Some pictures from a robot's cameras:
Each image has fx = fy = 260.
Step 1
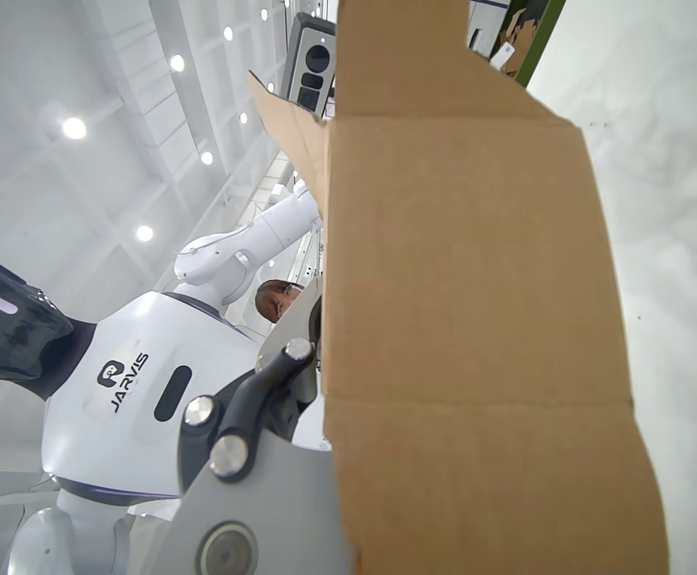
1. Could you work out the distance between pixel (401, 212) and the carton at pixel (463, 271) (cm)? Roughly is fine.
roughly 2 cm
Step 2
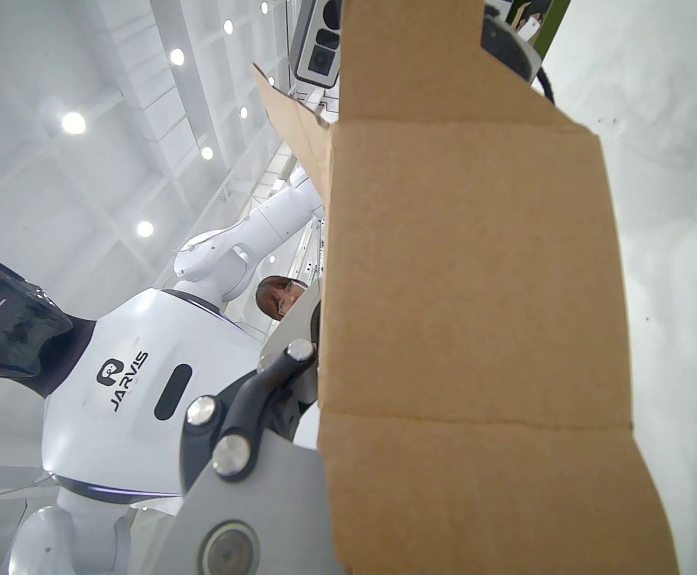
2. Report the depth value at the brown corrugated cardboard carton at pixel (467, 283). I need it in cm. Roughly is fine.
roughly 6 cm
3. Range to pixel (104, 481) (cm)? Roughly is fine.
roughly 27 cm
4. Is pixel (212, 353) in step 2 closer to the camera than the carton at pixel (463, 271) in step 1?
nope
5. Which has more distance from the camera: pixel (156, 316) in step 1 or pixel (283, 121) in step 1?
pixel (156, 316) in step 1
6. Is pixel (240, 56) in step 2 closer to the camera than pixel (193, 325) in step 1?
nope
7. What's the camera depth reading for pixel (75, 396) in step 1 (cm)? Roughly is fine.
roughly 29 cm
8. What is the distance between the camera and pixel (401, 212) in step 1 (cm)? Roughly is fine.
roughly 6 cm
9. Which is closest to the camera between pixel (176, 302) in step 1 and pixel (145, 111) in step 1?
pixel (176, 302) in step 1
